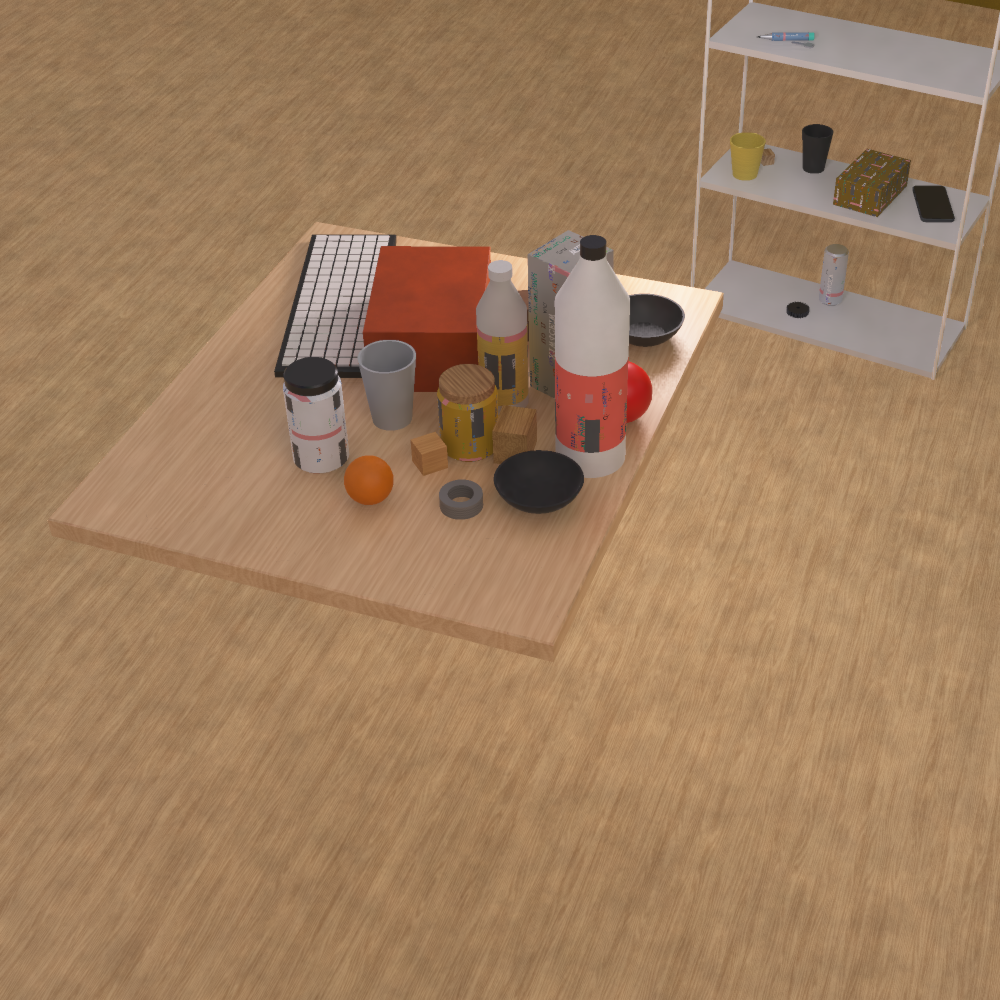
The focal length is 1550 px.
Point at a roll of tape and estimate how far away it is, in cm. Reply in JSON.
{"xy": [461, 507], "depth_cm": 186.0}
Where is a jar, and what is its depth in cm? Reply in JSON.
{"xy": [315, 415], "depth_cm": 188.0}
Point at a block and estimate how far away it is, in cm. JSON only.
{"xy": [429, 453], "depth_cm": 192.0}
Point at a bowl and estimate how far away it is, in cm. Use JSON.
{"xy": [653, 319], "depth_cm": 217.7}
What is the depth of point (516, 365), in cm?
198.3
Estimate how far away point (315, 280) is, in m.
2.263
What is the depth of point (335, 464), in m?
1.938
